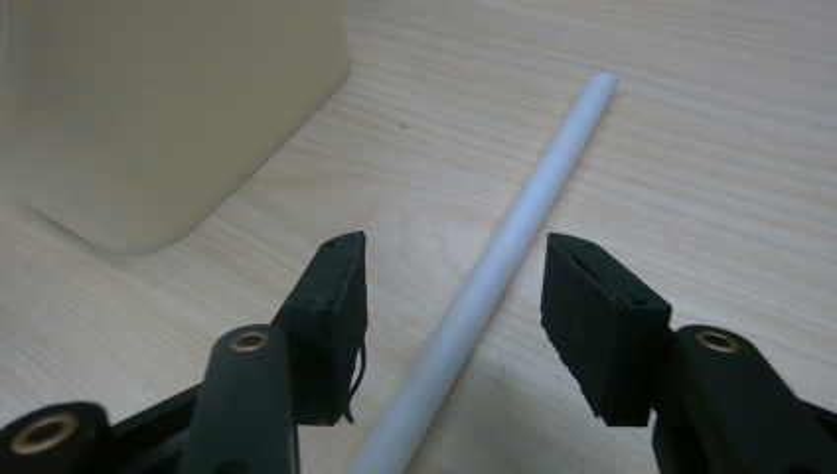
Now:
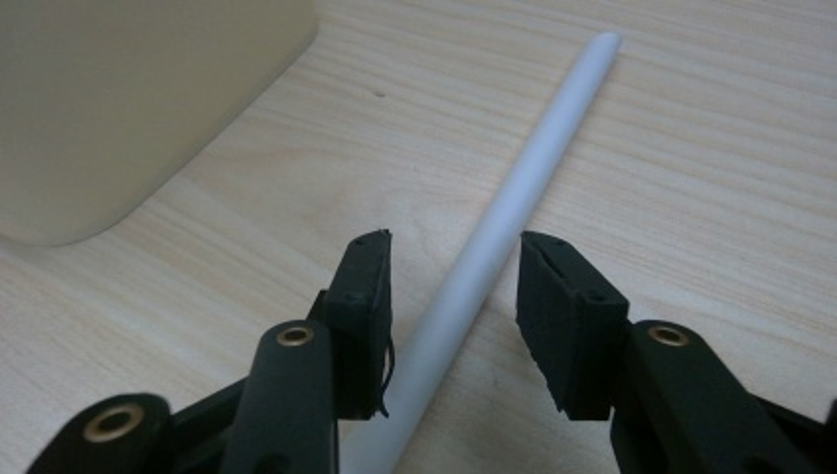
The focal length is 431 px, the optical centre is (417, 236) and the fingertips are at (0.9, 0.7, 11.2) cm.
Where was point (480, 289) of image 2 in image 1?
[494, 294]
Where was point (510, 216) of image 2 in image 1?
[520, 229]
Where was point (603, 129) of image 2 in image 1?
[599, 155]
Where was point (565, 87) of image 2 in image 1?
[569, 119]
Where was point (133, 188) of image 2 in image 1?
[199, 206]
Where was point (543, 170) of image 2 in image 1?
[546, 191]
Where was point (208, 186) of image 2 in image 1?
[259, 205]
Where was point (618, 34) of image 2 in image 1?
[615, 73]
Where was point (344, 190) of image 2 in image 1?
[374, 208]
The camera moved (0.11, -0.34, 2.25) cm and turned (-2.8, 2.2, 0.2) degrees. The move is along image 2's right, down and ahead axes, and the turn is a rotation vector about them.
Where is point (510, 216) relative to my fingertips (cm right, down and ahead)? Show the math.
In image 1: (520, 229)
Lens distortion: small
Corrected for the turn = (520, 229) rotated by (2.8, -2.2, -0.2) degrees = (503, 208)
Parallax in y = 208 - 216 = -8 px, too small to triangulate
Depth by eye ≈ 10.7 cm
Right of the camera = (x - centre x) × depth / focal length = (510 - 417) × 10.7 / 431 = 2.3 cm
Down from the camera = (y - centre y) × depth / focal length = (216 - 236) × 10.7 / 431 = -0.5 cm
Offset = (right, down, depth) - fingertips = (2.3, -0.5, 10.7) - (0.9, 0.7, 11.2) = (1.4, -1.2, -0.5) cm
Between the fingers? maybe
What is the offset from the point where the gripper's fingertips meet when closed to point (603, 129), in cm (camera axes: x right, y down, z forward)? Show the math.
In image 1: (599, 155)
Lens distortion: small
Corrected for the turn = (599, 155) rotated by (2.8, -2.2, -0.2) degrees = (581, 134)
Parallax in x = 581 - 603 = -22 px
Pixels from centre = 581 - 417 = 164 px
Depth = (focal length × move right - pixels from centre × move ahead) / parallax = (431 × 0.11 - 164 × 2.25) / (-22) = (47.41 - 369) / (-22) = -321.59 / (-22) = 14.6 cm
Right of the camera = (x - centre x) × depth / focal length = (603 - 417) × 14.6 / 431 = 6.3 cm
Down from the camera = (y - centre y) × depth / focal length = (129 - 236) × 14.6 / 431 = -3.6 cm
Offset = (right, down, depth) - fingertips = (6.3, -3.6, 14.6) - (0.9, 0.7, 11.2) = (5.4, -4.3, 3.4) cm
Between the fingers? no
